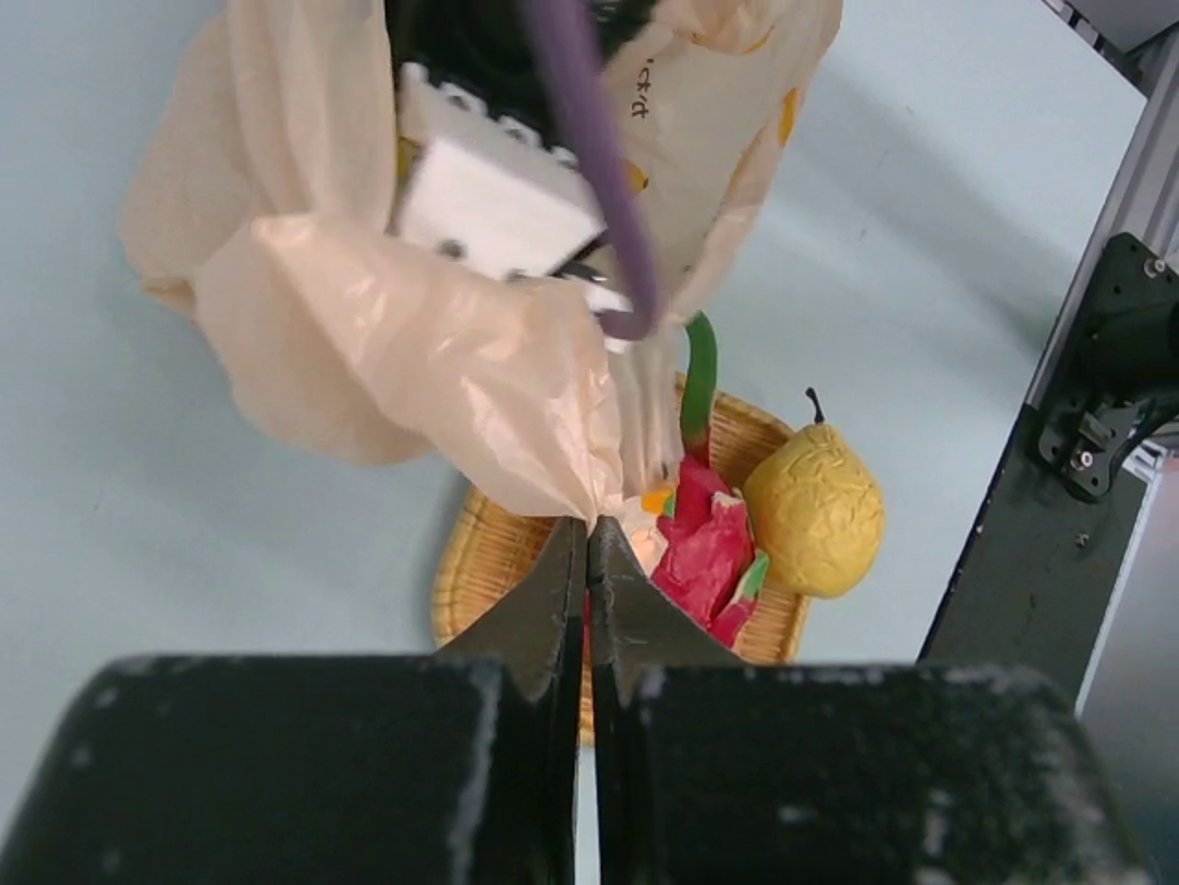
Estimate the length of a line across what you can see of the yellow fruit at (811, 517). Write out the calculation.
True span: about 7.3 cm
Opposite edges: (764, 461), (862, 577)
Apparent span = sqrt((862 - 764)^2 + (577 - 461)^2) = 152 px
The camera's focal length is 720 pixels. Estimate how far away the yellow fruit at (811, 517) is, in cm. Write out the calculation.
Distance from the camera = focal length * true span / apparent span = 720 * 7.3 / 152 = 34.6 cm
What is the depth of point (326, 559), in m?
0.353
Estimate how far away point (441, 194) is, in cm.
18.7
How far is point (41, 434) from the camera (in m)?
0.323
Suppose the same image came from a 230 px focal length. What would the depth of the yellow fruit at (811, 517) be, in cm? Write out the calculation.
Distance from the camera = focal length * true span / apparent span = 230 * 7.3 / 152 = 11.0 cm
